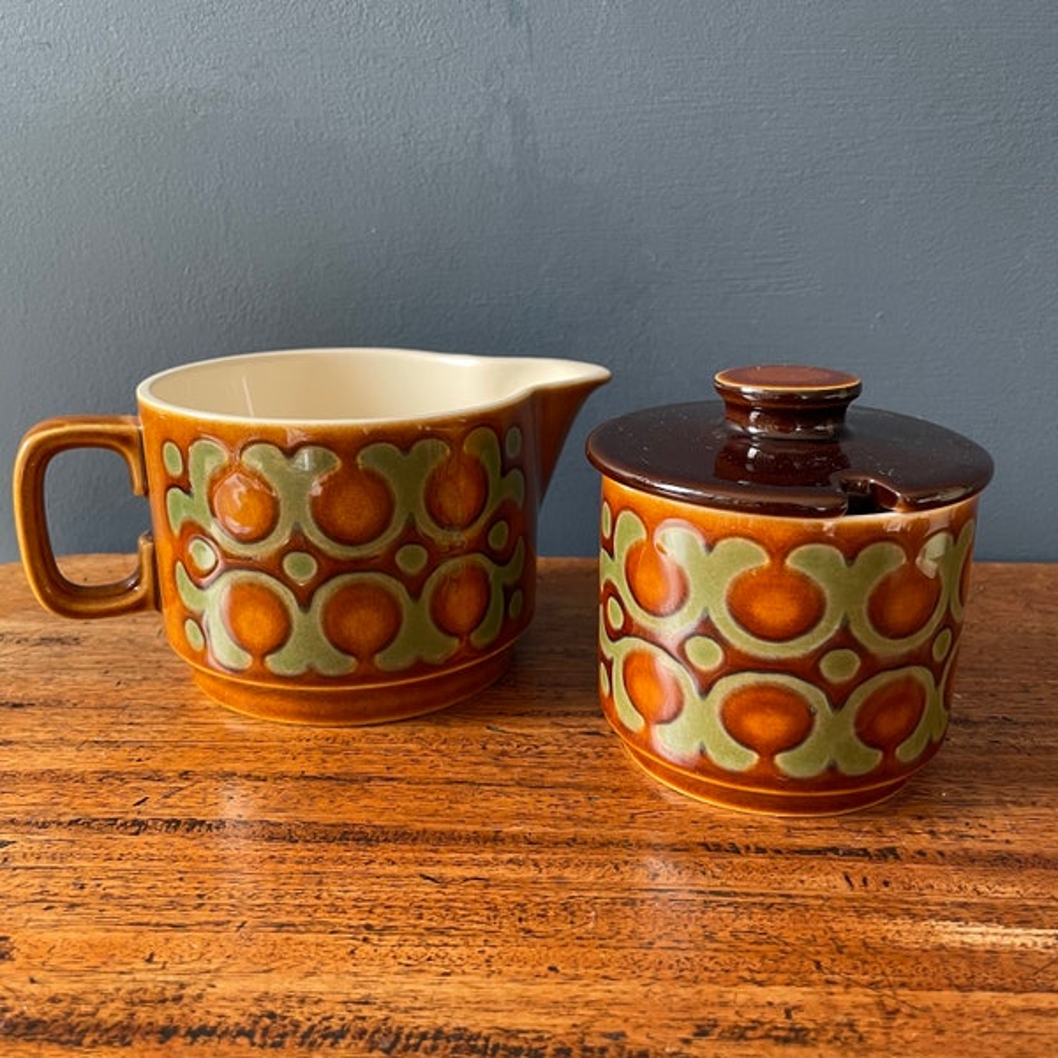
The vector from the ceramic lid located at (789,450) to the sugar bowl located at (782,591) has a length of 0.037 m.
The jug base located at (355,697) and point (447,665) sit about 0.025 m from each other.
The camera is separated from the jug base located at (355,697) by 0.426 m.
